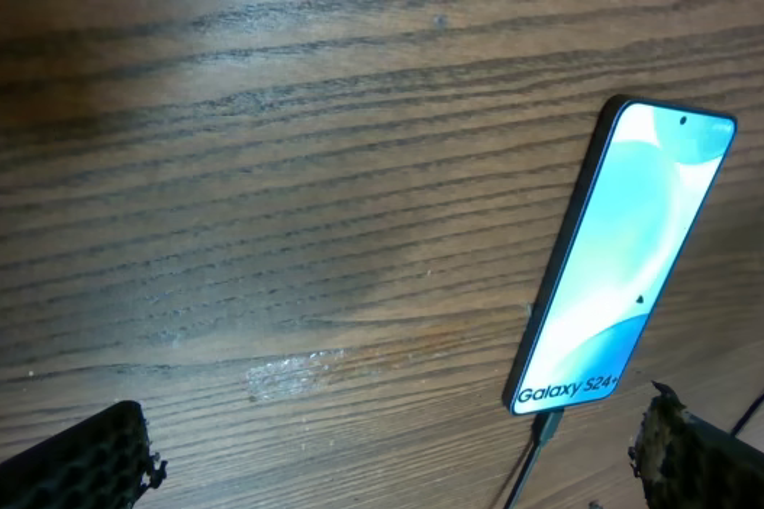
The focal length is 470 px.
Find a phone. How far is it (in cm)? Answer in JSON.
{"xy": [660, 142], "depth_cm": 19.0}
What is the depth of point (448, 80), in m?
0.151
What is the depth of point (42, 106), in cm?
11.3
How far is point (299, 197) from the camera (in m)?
0.149
